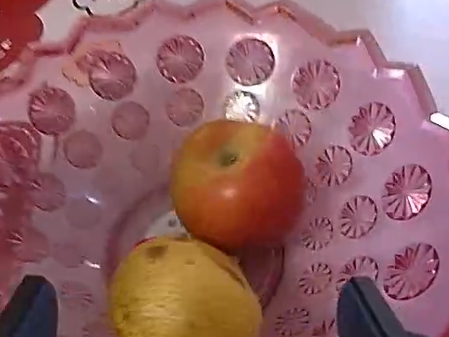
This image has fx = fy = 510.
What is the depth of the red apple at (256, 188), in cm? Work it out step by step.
Actual size ≈ 6.6 cm
Edge pixels: (170, 177), (304, 195)
Size in the image = sqrt((304 - 170)^2 + (195 - 177)^2) = 135 px
Depth = focal length * actual size / size in the image = 510 * 6.6 / 135 = 24.9 cm
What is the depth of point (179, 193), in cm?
24.8
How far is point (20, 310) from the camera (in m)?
0.10
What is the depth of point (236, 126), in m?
0.25
